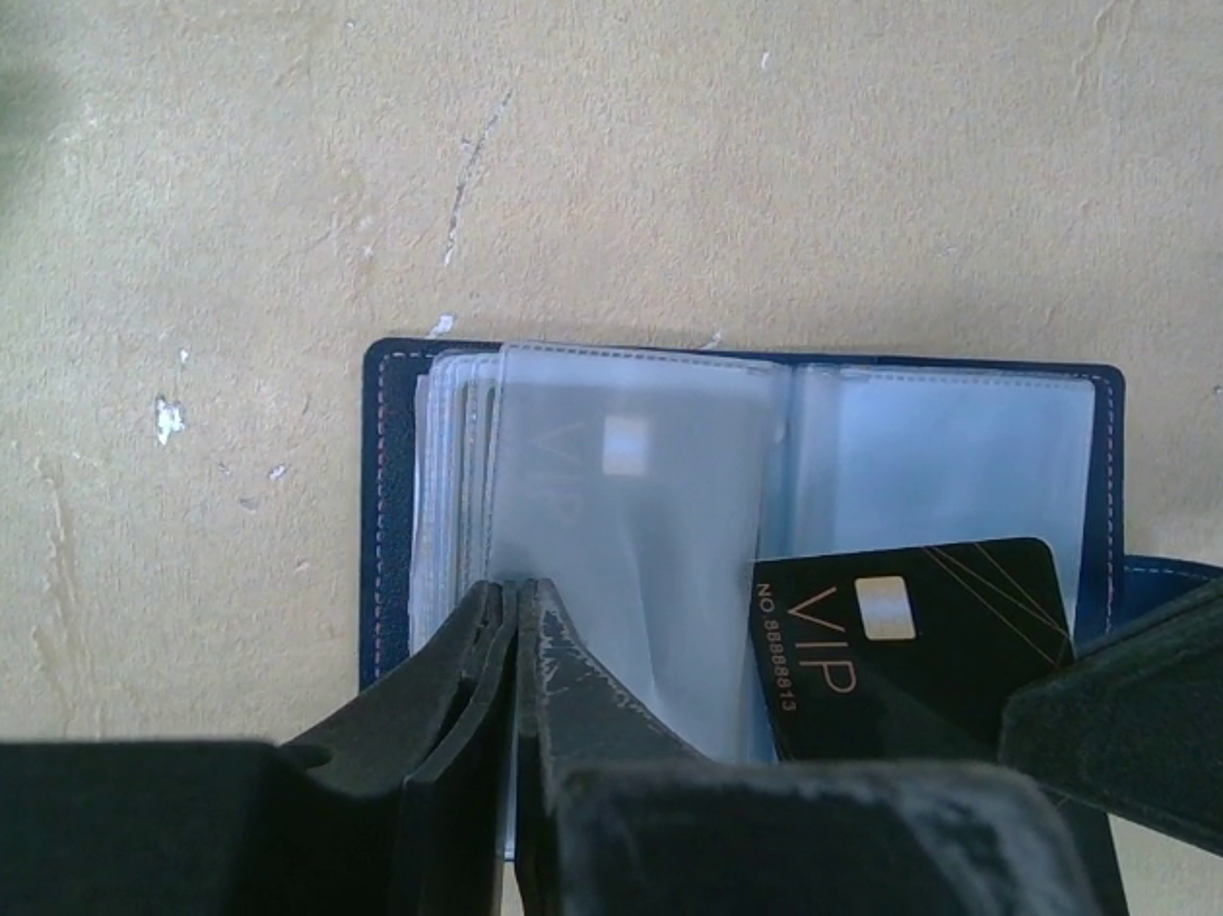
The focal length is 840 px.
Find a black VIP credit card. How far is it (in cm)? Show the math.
Pixel: (905, 635)
Edge pixels: (759, 670), (1069, 642)
Size in pixels = sqrt((1069 - 759)**2 + (670 - 642)**2) = 311 px
Physical size ~ 5.1 cm
Distance = focal length * physical size / size in pixels = 840 * 5.1 / 311 = 13.8 cm
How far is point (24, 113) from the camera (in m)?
0.154
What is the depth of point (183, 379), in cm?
15.9
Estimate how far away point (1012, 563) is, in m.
0.131
